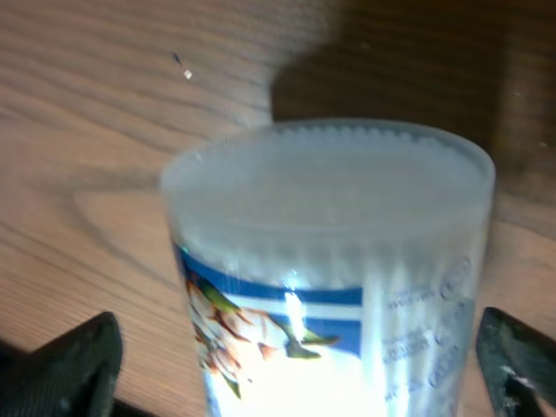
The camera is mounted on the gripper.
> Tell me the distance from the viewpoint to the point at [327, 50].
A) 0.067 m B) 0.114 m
B)
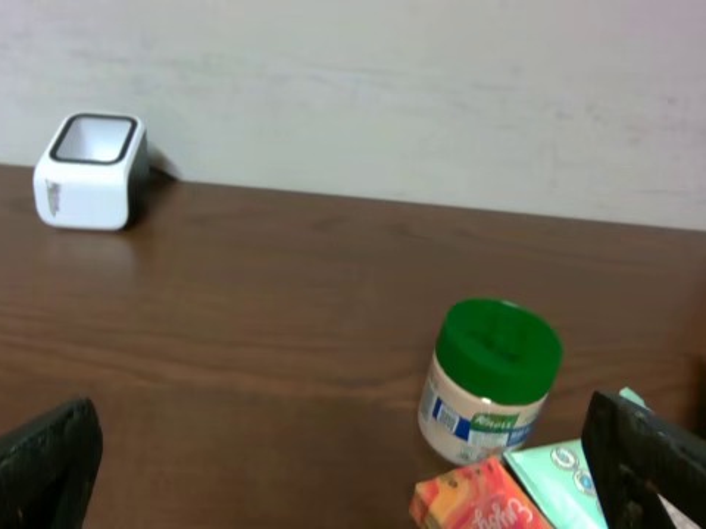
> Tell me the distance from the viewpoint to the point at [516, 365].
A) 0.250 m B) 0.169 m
A)
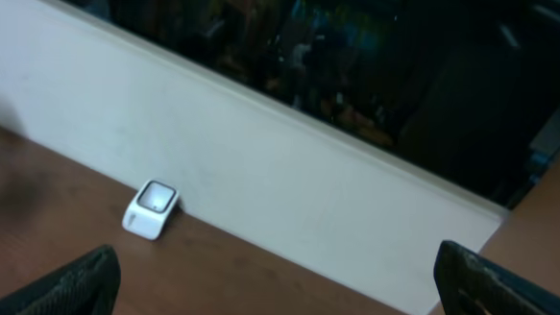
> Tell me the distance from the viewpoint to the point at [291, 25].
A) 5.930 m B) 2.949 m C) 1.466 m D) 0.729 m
D)
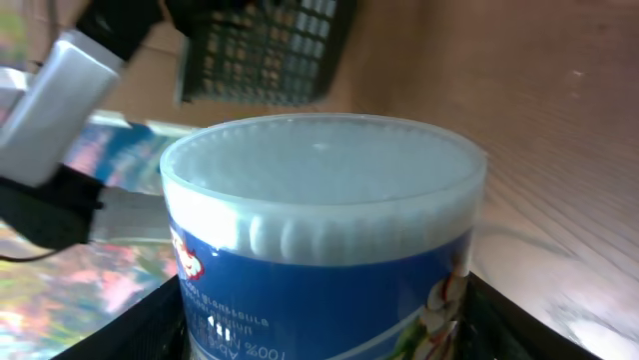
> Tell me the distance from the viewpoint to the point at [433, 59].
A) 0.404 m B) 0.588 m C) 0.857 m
A)
